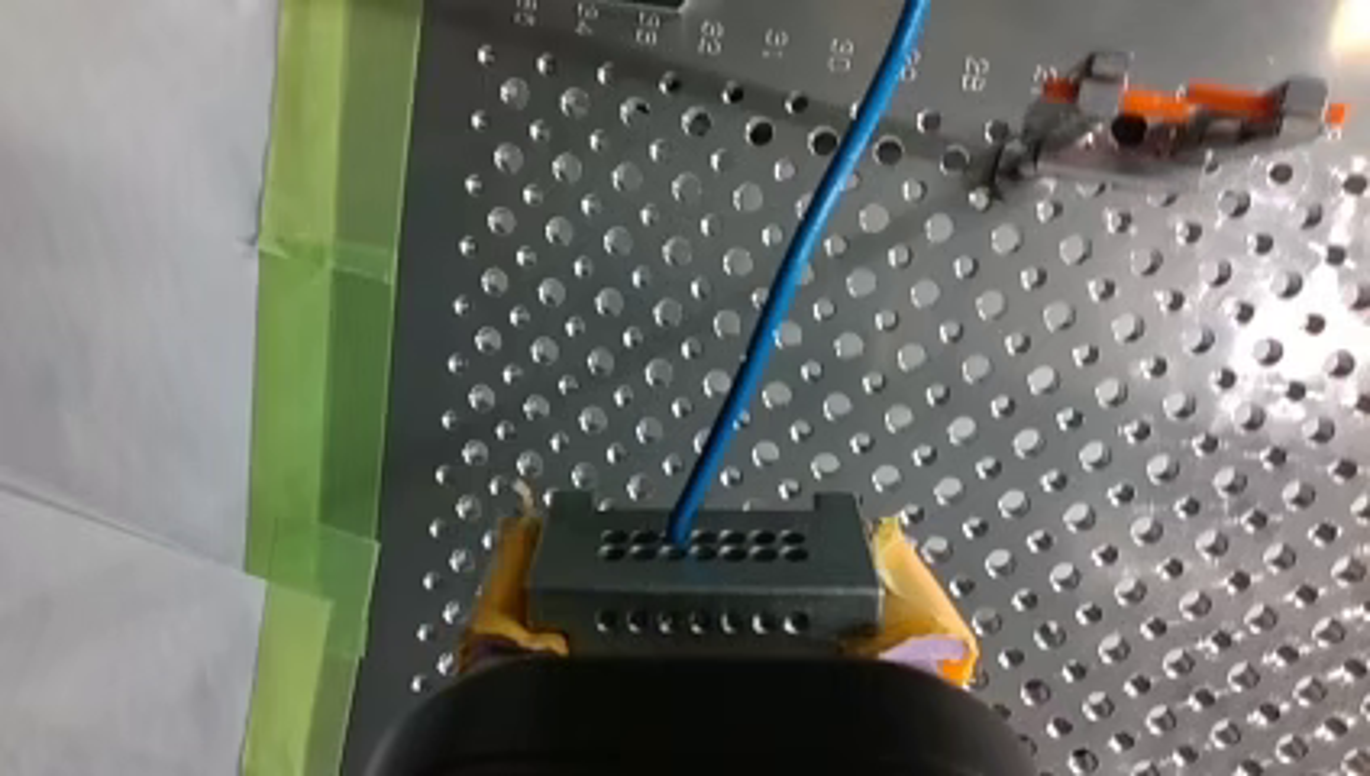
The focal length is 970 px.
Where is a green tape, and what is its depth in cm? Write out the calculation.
Pixel: (324, 324)
Edge pixels: (253, 381), (385, 392)
Size in the image = √((385 − 253)² + (392 − 381)²) = 132 px
Actual size ≈ 5.0 cm
Distance = focal length × actual size ÷ size in the image = 970 × 5.0 ÷ 132 = 36.7 cm
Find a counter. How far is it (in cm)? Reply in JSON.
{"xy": [1132, 402], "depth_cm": 29.9}
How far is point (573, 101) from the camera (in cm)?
31.1
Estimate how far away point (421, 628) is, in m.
0.358
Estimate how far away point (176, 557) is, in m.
0.370
